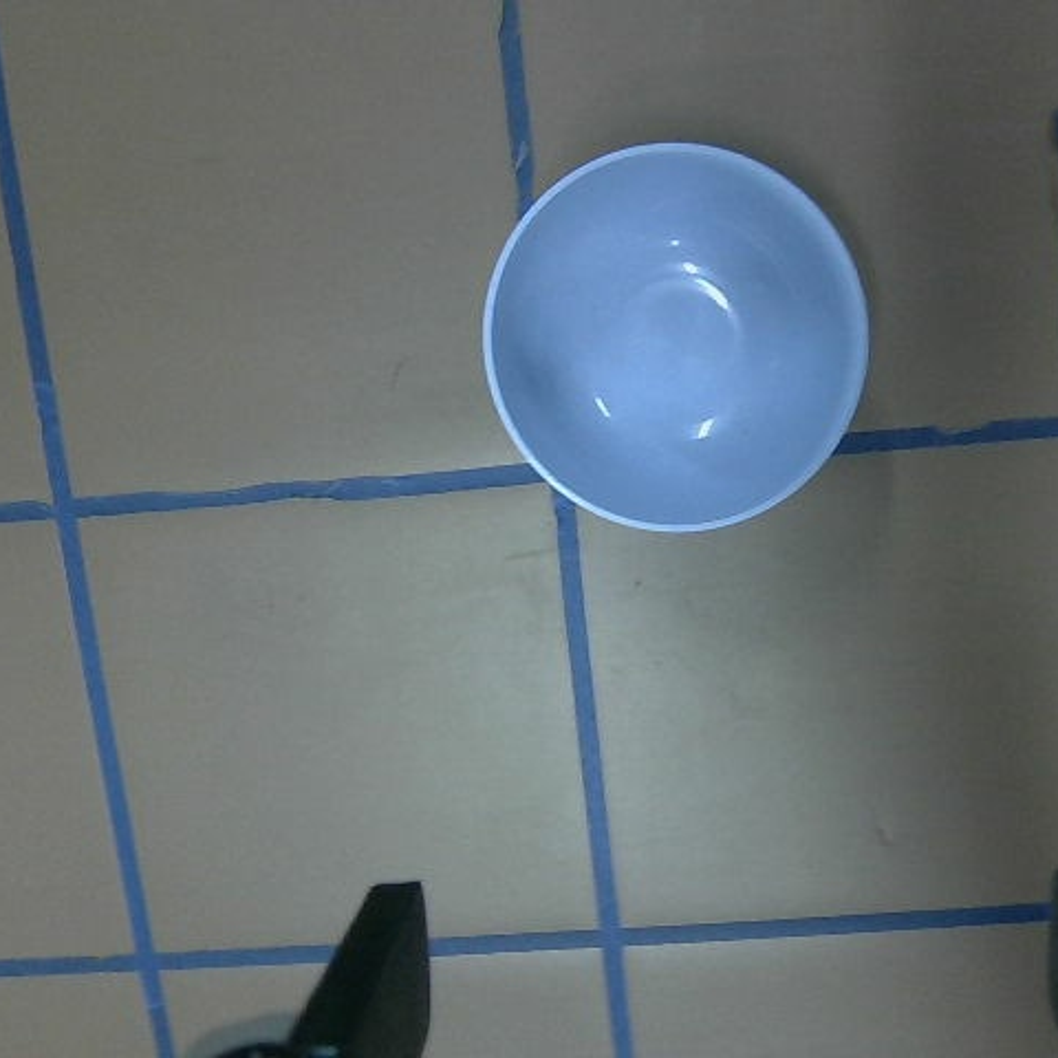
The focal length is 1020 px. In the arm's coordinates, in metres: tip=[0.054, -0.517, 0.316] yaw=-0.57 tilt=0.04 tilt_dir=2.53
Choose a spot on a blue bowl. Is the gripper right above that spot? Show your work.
Blue bowl: at (677, 303)
Spot straight below the gripper: (709, 578)
Offset right in the picture ≈ -0.012 m
Offset up in the picture ≈ 0.126 m
Picture right, in the arm's axes = (cos(yaw), sin(yaw)) = (cos(-0.57), sin(-0.57)) = (0.842, -0.540)
Picture up, in the arm's axes = (-sin(yaw), cos(yaw)) = (0.540, 0.842)
Move = offset right · picture right + offset up · picture up = -0.012 · (0.842, -0.540) + 0.126 · (0.540, 0.842) = (0.058, 0.113) m
Target = tip + move = (0.054, -0.517) + (0.058, 0.113) = (0.112, -0.404) m
Distance to move = √(0.058² + 0.113²) = 0.127 m
Lined up (within 0.02 m)? 0.127 ≥ 0.02, so no
